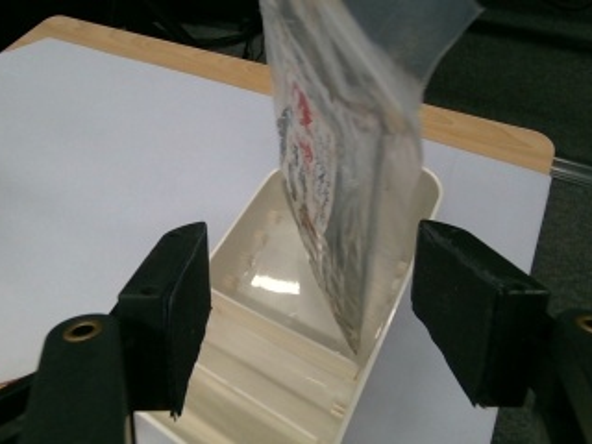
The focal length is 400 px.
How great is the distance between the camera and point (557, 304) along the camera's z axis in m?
1.007

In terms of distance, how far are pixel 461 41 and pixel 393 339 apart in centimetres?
161.0

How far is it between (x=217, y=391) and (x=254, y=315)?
0.227 feet

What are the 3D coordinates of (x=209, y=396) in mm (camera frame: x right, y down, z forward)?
(-65, 132, 299)

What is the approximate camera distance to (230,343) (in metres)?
0.320

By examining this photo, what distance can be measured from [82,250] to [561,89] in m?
1.605

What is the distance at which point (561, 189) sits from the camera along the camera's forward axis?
119.7 cm

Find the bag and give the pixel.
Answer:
[337,158]

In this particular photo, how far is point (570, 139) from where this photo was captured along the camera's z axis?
129.4cm

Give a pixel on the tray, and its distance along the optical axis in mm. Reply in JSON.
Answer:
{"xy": [283, 369], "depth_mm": 307}

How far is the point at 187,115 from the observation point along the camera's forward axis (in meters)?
0.482

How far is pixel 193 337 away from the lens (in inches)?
3.18

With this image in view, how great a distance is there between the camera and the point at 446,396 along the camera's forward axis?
0.299 metres

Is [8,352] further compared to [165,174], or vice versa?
[165,174]

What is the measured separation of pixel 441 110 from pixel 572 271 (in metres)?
0.826

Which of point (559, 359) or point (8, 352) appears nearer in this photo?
point (559, 359)

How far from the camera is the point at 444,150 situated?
0.428 metres

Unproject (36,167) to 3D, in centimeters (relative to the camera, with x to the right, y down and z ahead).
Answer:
(-30.2, -6.3, 45.0)

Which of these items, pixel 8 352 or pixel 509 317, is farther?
pixel 8 352
